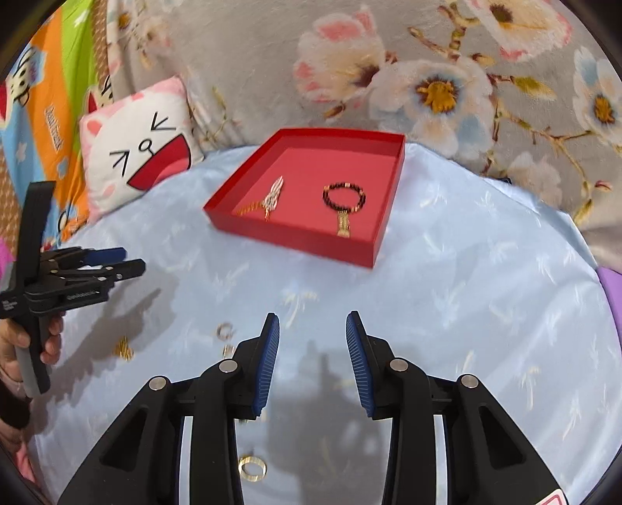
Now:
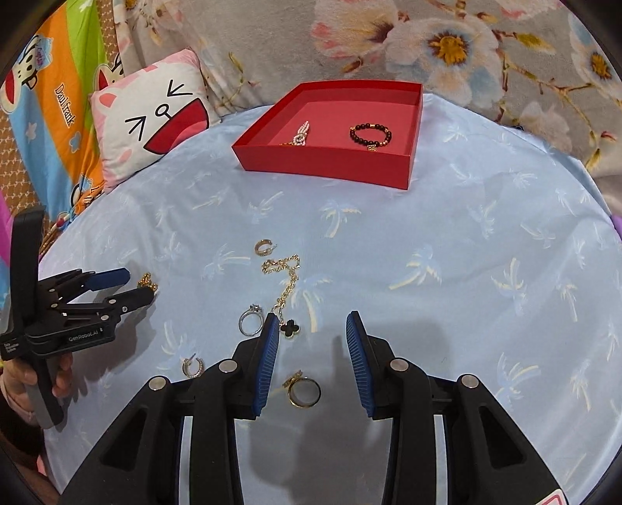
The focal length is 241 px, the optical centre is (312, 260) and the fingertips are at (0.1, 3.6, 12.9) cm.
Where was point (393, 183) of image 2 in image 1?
[359, 261]
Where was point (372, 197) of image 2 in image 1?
[334, 280]
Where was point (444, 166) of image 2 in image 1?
[417, 238]
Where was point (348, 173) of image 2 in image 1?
[314, 248]
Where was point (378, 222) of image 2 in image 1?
[335, 311]
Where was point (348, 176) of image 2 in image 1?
[314, 250]
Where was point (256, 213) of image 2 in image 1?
[221, 288]
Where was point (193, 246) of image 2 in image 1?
[163, 315]
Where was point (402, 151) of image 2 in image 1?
[372, 228]
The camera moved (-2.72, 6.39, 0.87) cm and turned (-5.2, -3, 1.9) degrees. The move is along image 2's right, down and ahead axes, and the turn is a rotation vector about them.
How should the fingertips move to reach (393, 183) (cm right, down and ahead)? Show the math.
In image 1: (359, 261)
Lens distortion: too large to triangulate
Depth by eye ≈ 25.1 cm
Right of the camera ≈ 9.2 cm
Down from the camera ≈ -8.7 cm
Offset = (right, down, depth) - fingertips = (9.2, -8.7, 25.1) - (0.1, 3.6, 12.9) = (9.1, -12.3, 12.2) cm
If I closed now, would that point be between the fingertips? no
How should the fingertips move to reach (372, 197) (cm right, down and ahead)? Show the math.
In image 1: (334, 280)
Lens distortion: small
Without the rotation = (334, 280) rotated by (5.2, 3, -1.9) degrees = (347, 257)
Parallax in y = 257 - 197 = 60 px
Pixels from centre = 257 - 260 = -3 px
Depth = (focal length × move down - pixels from centre × move ahead) / parallax = (241 × 6.39 - (-3) × 0.87) / 60 = (1539.99 - (-2.61)) / 60 = 1542.6 / 60 = 25.7 cm
Right of the camera ≈ 6.7 cm
Down from the camera ≈ -7.1 cm
Offset = (right, down, depth) - fingertips = (6.7, -7.1, 25.7) - (0.1, 3.6, 12.9) = (6.6, -10.7, 12.8) cm
If I closed now, would that point be between the fingertips? no
